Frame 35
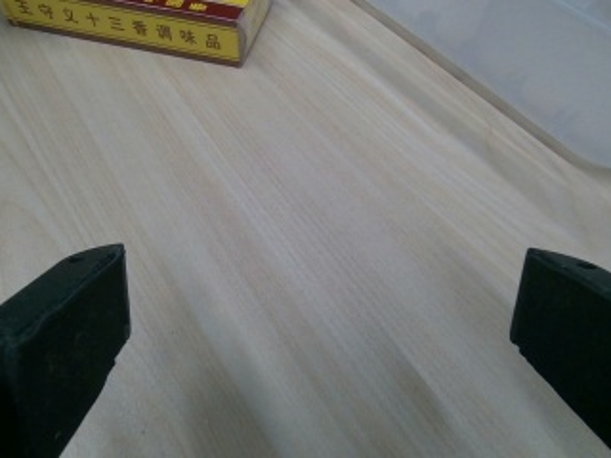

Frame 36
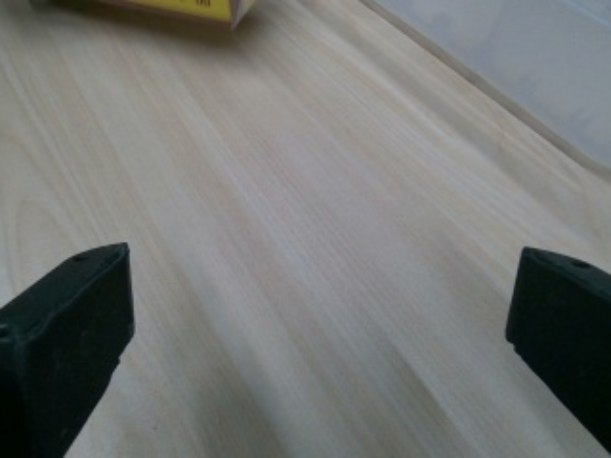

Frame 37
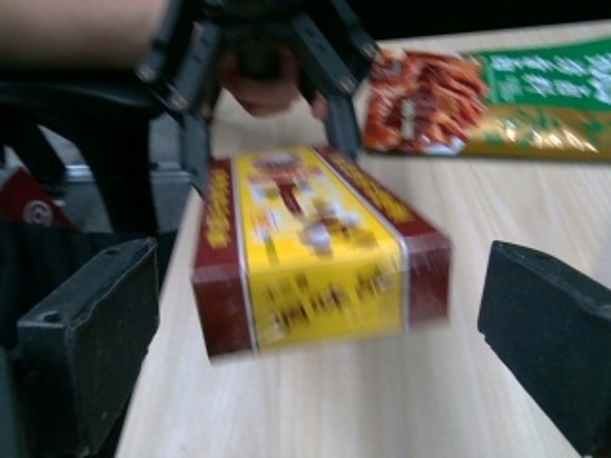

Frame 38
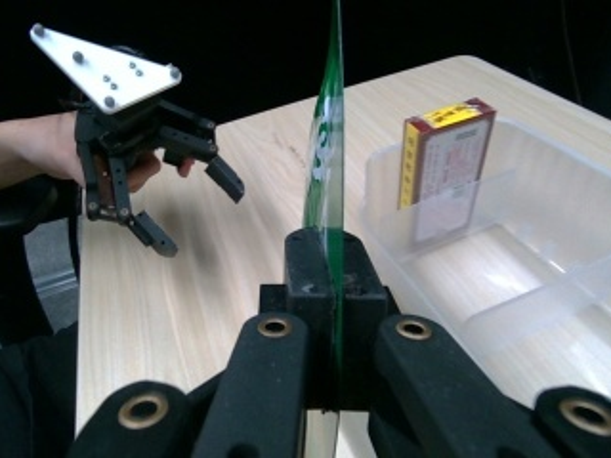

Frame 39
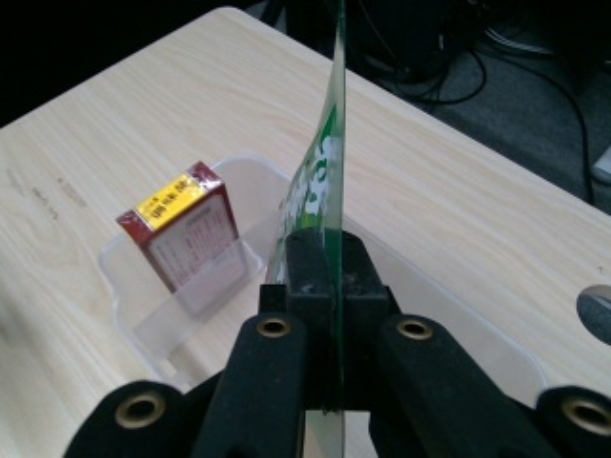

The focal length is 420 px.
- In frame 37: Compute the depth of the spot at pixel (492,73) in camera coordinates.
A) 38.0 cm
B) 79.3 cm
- A
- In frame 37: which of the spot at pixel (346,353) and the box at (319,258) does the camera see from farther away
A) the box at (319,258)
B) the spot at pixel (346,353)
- B
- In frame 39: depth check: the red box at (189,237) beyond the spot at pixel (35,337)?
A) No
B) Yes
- A
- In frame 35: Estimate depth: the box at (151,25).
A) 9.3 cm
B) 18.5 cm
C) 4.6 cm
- B
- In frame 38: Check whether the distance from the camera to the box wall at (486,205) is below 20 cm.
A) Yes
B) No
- B
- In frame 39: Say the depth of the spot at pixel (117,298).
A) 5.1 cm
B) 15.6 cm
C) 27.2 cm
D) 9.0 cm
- C
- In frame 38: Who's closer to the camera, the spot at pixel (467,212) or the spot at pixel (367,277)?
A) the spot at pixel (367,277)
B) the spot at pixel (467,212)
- A
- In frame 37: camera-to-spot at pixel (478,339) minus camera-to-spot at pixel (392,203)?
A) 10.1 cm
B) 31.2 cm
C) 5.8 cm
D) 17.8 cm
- A
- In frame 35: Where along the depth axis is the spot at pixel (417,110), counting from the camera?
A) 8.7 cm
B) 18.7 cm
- B
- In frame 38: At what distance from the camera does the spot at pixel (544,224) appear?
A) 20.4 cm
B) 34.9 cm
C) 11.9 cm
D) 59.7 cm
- B
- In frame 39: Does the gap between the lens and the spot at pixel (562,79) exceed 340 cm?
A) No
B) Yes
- A
